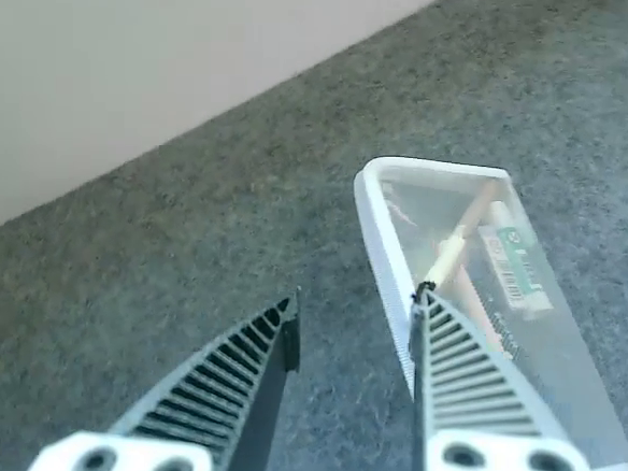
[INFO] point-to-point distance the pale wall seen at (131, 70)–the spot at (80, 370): 24.6 centimeters
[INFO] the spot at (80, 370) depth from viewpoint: 38.0 centimeters
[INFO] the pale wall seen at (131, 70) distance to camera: 40.4 centimeters
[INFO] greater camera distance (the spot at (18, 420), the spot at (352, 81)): The spot at (352, 81)
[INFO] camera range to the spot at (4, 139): 39.5 centimeters
